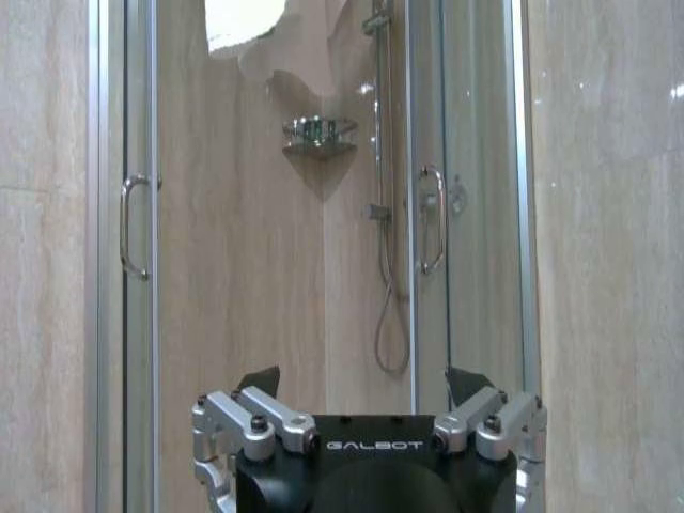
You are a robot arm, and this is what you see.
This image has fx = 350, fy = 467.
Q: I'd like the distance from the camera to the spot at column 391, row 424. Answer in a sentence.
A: It's roughly 14.4 cm from the lens.
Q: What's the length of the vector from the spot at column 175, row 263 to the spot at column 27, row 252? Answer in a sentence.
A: They're about 36.4 cm apart.
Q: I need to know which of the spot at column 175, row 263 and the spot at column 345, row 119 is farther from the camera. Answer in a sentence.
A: The spot at column 345, row 119, it's more distant.
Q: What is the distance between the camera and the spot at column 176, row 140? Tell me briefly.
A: Estimated at 116.4 cm.
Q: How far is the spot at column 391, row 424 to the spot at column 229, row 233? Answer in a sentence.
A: The distance is about 123.0 cm.
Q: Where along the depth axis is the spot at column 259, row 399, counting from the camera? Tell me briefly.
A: Maybe 14.9 cm.
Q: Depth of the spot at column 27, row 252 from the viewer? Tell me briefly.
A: Around 90.8 cm.
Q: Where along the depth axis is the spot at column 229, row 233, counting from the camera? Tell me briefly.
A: Looks like 128.4 cm.
